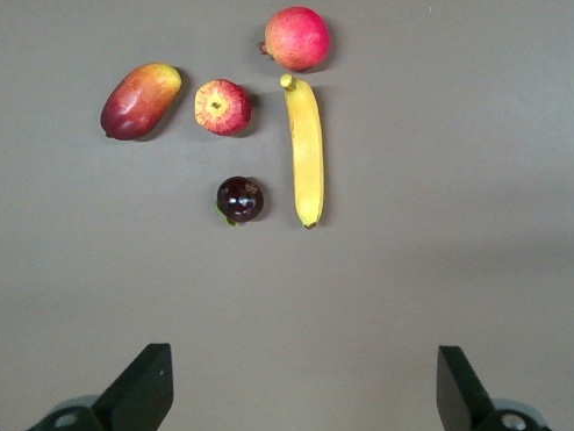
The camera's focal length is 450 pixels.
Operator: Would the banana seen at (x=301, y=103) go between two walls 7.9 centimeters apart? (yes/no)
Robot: Yes.
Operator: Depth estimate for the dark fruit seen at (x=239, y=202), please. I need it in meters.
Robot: 0.569
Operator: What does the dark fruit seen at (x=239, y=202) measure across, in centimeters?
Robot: 5.9
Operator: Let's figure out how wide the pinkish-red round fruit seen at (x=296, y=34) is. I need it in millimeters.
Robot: 78
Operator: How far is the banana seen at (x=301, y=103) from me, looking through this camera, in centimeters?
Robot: 55.4
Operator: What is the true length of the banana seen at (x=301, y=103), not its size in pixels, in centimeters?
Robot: 18.1
